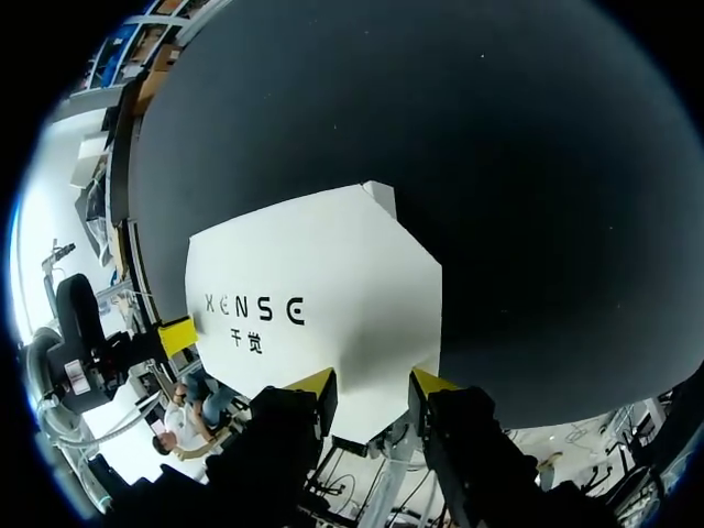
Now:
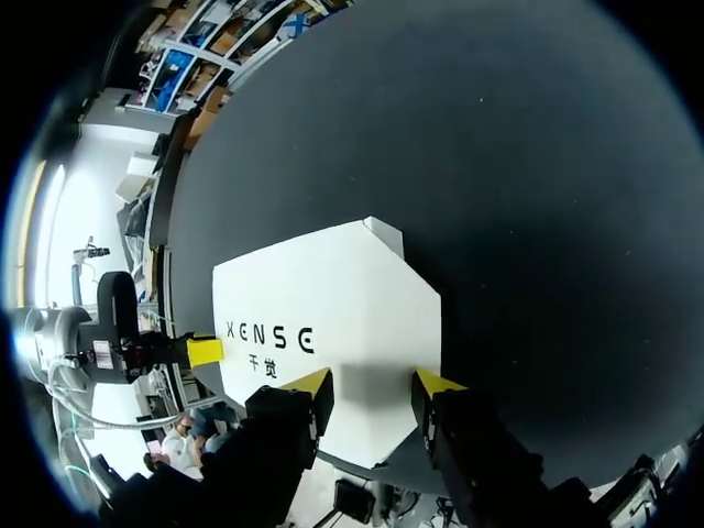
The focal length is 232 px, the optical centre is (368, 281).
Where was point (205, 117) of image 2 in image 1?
[154, 77]
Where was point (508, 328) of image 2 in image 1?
[499, 287]
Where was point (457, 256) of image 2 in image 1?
[452, 218]
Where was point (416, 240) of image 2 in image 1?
[411, 200]
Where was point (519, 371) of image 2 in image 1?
[507, 325]
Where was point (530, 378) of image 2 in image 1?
[517, 332]
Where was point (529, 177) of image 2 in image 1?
[529, 148]
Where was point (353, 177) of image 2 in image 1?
[338, 130]
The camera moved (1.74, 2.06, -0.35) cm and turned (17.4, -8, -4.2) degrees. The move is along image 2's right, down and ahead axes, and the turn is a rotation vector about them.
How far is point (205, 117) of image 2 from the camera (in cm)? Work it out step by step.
Match in image 1: (154, 77)
Lens distortion: too large to triangulate
Depth by eye ≈ 111.1 cm
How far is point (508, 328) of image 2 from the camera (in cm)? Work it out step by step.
Match in image 1: (499, 287)
Lens distortion: too large to triangulate
Depth by eye ≈ 11.2 cm
